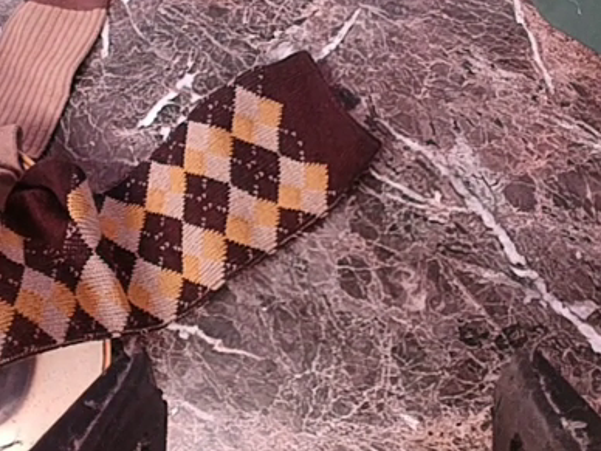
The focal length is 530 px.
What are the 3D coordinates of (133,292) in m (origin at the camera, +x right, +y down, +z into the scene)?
(-0.074, 0.030, 0.227)

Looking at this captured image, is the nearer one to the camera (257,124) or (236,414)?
(236,414)

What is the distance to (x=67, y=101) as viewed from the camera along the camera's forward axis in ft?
0.905

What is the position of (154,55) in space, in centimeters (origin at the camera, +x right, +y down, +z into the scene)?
(-8.1, -9.2, 27.3)

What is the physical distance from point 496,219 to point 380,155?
6.0 cm

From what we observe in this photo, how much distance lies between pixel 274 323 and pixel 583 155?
0.532 feet

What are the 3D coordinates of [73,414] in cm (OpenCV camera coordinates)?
(-3.0, 2.5, 6.3)

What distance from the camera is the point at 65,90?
0.273m

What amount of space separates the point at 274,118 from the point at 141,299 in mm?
103

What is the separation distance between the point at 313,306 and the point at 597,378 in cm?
13.1

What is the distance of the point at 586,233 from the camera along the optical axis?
216mm

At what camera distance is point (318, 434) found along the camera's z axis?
8.54 inches

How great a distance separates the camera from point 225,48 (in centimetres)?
26.6

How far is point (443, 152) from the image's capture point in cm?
23.5

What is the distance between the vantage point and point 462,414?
209 mm

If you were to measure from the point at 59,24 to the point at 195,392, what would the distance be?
229 mm

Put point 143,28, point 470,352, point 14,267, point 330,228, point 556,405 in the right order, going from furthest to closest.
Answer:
1. point 143,28
2. point 330,228
3. point 470,352
4. point 14,267
5. point 556,405

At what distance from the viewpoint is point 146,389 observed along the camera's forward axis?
7.5 cm

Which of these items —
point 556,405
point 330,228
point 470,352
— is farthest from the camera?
point 330,228

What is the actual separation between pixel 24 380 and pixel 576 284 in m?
0.258

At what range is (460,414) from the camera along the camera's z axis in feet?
0.686

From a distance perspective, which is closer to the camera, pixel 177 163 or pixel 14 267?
pixel 14 267

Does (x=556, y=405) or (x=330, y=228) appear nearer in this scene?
(x=556, y=405)
